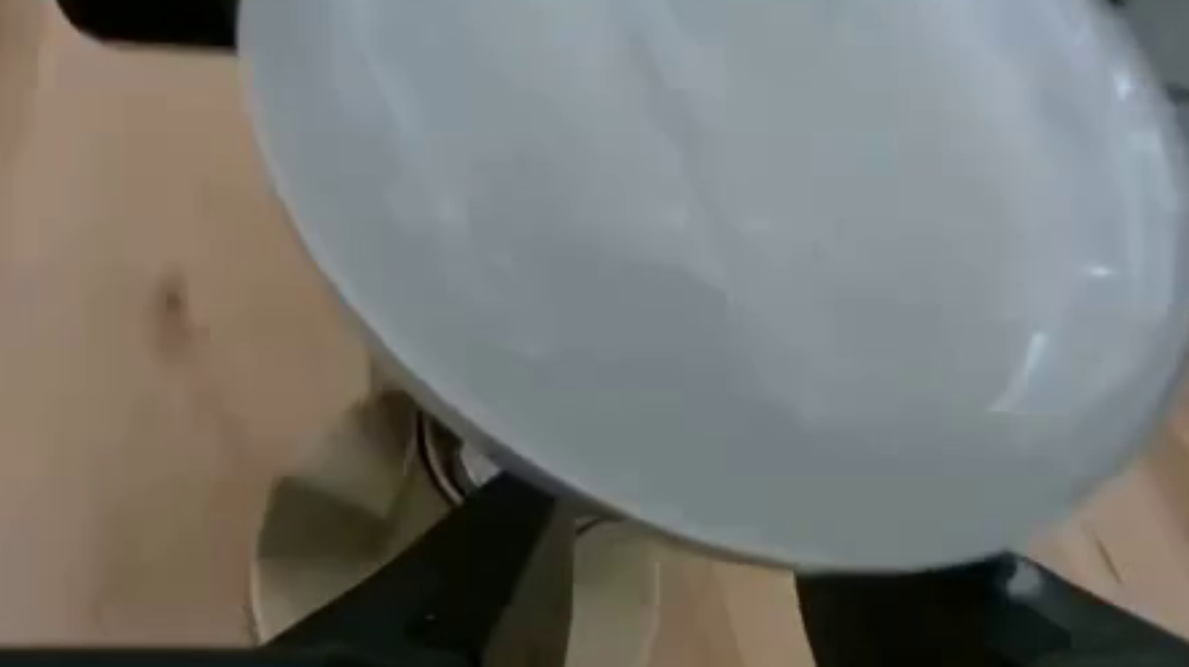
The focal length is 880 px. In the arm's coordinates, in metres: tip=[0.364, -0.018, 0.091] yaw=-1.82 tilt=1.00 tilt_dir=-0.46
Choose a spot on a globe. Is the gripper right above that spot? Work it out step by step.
Globe: at (719, 184)
Where the gripper would land: (687, 460)
Error right in the image ~ -0.016 m (measured in the arm's xy plane; from this camera angle, the point appears right of the landing spot)
Error up in the image ~ 0.001 m
Image right, in the arm's axes = (cos(yaw), sin(yaw)) = (cos(-1.82), sin(-1.82)) = (-0.247, -0.969)
Image up, in the arm's axes = (-sin(yaw), cos(yaw)) = (0.969, -0.247)
Move = error right * image right + error up * image up = -0.016 * (-0.247, -0.969) + 0.001 * (0.969, -0.247) = (0.005, 0.015) m
Target = tip + move = (0.364, -0.018) + (0.005, 0.015) = (0.369, -0.003) m
Length of the move = sqrt(0.005**2 + 0.015**2) = 0.016 m
Lined up (within 0.02 m)? 0.016 < 0.02, so yes
